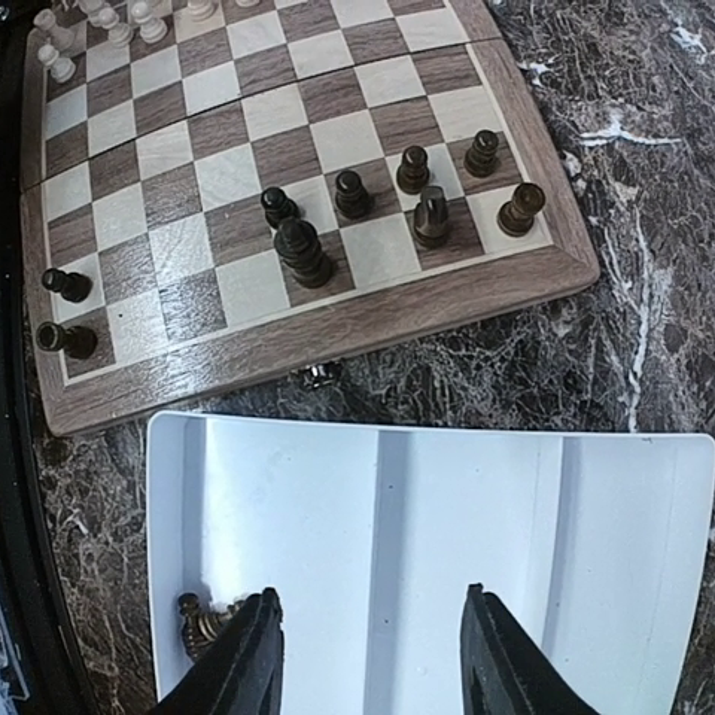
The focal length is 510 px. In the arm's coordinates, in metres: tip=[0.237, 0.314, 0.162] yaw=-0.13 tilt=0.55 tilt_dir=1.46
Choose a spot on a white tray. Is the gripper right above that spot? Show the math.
White tray: pixel (373, 525)
Spot straight below the gripper: (378, 498)
Offset right in the image ≈ -0.002 m
Offset up in the image ≈ -0.013 m
Image right, in the arm's axes = (cos(yaw), sin(yaw)) = (cos(-0.13), sin(-0.13)) = (0.992, -0.130)
Image up, in the arm's axes = (-sin(yaw), cos(yaw)) = (0.130, 0.992)
Move = offset right × image right + offset up × image up = -0.002 × (0.992, -0.130) + (-0.013) × (0.130, 0.992) = (-0.004, -0.013) m
Target = tip + move = (0.237, 0.314) + (-0.004, -0.013) = (0.233, 0.301) m
Distance to move = √((-0.004)² + (-0.013)²) = 0.014 m
Lined up (within 0.02 m)? 0.014 < 0.02, so yes
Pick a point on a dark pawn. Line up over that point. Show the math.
Dark pawn: pixel (514, 216)
Spot straight below the gripper: (378, 498)
Offset right in the image ≈ 0.062 m
Offset up in the image ≈ 0.126 m
Image right, in the arm's axes = (cos(yaw), sin(yaw)) = (cos(-0.13), sin(-0.13)) = (0.992, -0.130)
Image up, in the arm's axes = (-sin(yaw), cos(yaw)) = (0.130, 0.992)
Move = offset right × image right + offset up × image up = 0.062 × (0.992, -0.130) + 0.126 × (0.130, 0.992) = (0.078, 0.117) m
Target = tip + move = (0.237, 0.314) + (0.078, 0.117) = (0.315, 0.431) m
Distance to move = √(0.078² + 0.117²) = 0.141 m
Lined up to begin with (within 0.02 m)? 0.141 ≥ 0.02, so no
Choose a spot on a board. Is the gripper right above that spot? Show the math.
Board: pixel (151, 155)
Spot straight below the gripper: (378, 498)
Offset right in the image ≈ -0.116 m
Offset up in the image ≈ 0.173 m
Image right, in the arm's axes = (cos(yaw), sin(yaw)) = (cos(-0.13), sin(-0.13)) = (0.992, -0.130)
Image up, in the arm's axes = (-sin(yaw), cos(yaw)) = (0.130, 0.992)
Move = offset right × image right + offset up × image up = -0.116 × (0.992, -0.130) + 0.173 × (0.130, 0.992) = (-0.093, 0.187) m
Target = tip + move = (0.237, 0.314) + (-0.093, 0.187) = (0.144, 0.501) m
Distance to move = √((-0.093)² + 0.187²) = 0.209 m
Lined up (within 0.02 m)? 0.209 ≥ 0.02, so no
